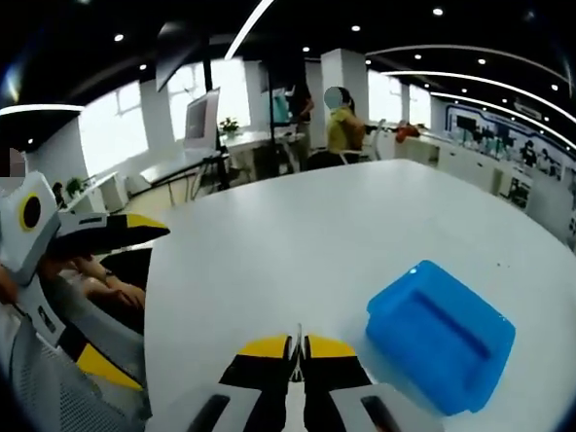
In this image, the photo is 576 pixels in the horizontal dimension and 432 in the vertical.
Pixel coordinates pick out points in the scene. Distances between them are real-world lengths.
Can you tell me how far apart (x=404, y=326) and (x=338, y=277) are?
4.74 inches

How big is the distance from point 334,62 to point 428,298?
427.8 centimetres

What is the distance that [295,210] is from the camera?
1.600 ft

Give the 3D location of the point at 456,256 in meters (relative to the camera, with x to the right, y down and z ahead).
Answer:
(0.317, 0.067, 0.285)

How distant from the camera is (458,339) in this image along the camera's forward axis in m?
0.151

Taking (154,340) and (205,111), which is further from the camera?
(205,111)

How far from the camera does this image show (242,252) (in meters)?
0.356

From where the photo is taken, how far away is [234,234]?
16.25 inches

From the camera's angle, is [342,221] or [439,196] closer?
[342,221]

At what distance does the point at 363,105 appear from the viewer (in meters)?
3.748

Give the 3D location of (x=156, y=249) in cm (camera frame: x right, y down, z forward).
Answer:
(-29.5, 6.8, 38.7)

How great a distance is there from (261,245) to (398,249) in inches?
9.84

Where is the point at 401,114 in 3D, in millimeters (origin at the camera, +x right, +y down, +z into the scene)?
(3301, -3124, 4921)

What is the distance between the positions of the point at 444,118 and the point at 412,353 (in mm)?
7642

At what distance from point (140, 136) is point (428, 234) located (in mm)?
4598

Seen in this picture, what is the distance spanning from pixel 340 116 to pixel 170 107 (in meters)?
3.436

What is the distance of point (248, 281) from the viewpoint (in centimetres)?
29.2

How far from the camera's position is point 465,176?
1.713 m

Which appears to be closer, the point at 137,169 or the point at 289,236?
the point at 289,236

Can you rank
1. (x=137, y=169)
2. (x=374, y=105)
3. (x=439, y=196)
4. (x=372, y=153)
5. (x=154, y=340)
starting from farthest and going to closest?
1. (x=374, y=105)
2. (x=137, y=169)
3. (x=372, y=153)
4. (x=439, y=196)
5. (x=154, y=340)

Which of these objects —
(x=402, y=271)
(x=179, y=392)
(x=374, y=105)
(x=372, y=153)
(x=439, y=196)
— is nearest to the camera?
(x=179, y=392)

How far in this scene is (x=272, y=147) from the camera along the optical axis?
1784 millimetres

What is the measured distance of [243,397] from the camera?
43 mm
